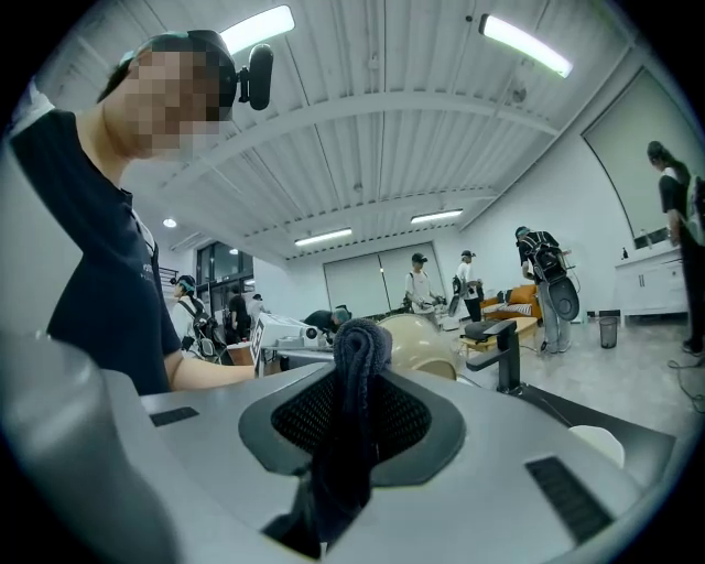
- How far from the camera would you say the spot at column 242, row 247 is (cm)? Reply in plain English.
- The spot at column 242, row 247 sits 324.9 cm from the camera.
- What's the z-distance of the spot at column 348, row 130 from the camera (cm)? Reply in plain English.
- Measured from the camera, the spot at column 348, row 130 is 149.9 cm away.
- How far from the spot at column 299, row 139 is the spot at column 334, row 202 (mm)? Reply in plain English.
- A string stretched from the spot at column 334, row 202 to the spot at column 299, row 139 would measure 1367 mm.
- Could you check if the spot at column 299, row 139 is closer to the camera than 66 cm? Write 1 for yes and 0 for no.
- 0
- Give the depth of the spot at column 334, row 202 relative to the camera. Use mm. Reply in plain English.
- In camera coordinates, the spot at column 334, row 202 has a depth of 2814 mm.
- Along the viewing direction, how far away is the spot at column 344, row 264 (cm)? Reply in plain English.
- Along the camera's viewing axis, the spot at column 344, row 264 is 492.8 cm out.
